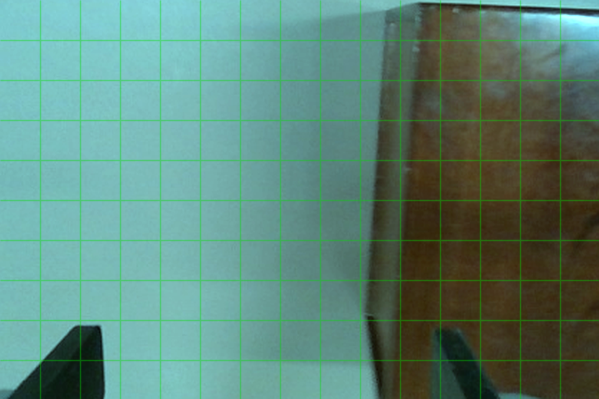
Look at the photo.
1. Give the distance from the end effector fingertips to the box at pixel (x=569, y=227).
Approx. 0.302m
